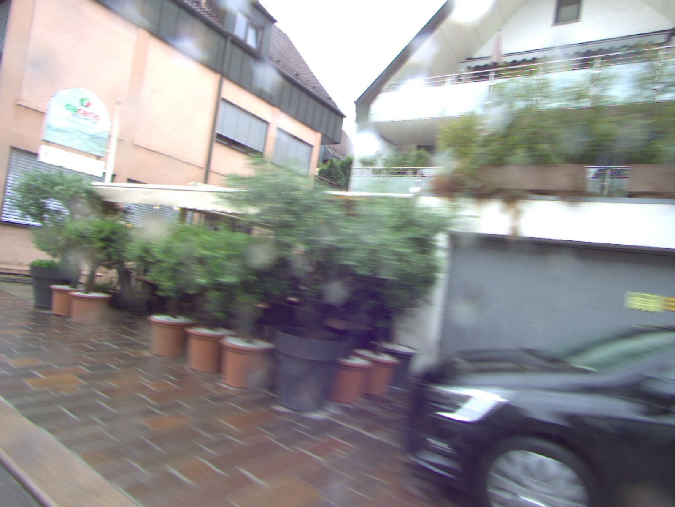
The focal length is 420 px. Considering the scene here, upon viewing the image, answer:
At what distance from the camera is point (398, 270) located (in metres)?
3.49

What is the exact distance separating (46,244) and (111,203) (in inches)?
55.4

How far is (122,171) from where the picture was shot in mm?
12303

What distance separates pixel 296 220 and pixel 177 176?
11.1 meters

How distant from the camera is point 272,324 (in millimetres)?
6982

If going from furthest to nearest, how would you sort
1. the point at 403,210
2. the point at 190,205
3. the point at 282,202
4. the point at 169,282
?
the point at 190,205, the point at 169,282, the point at 403,210, the point at 282,202

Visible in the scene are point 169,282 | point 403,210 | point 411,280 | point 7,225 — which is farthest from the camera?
point 7,225

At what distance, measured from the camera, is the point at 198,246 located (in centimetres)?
468

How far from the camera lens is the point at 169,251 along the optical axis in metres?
4.88

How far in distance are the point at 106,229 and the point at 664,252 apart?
7.73m

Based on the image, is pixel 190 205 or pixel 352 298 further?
pixel 190 205

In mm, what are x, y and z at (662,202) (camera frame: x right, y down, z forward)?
(3718, -559, 4637)

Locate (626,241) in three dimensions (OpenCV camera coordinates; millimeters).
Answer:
(3430, -130, 4820)

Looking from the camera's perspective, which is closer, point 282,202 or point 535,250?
point 282,202

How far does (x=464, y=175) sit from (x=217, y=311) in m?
3.78

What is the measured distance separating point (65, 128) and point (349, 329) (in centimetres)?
662

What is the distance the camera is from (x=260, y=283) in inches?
177

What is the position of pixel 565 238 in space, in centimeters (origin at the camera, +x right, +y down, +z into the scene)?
(290, -18, 521)

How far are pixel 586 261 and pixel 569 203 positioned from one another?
29.9 inches

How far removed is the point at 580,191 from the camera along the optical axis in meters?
5.20

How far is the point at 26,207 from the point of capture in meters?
7.04

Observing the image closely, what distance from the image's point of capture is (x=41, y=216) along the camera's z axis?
7.21m

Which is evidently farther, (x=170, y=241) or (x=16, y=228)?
(x=16, y=228)
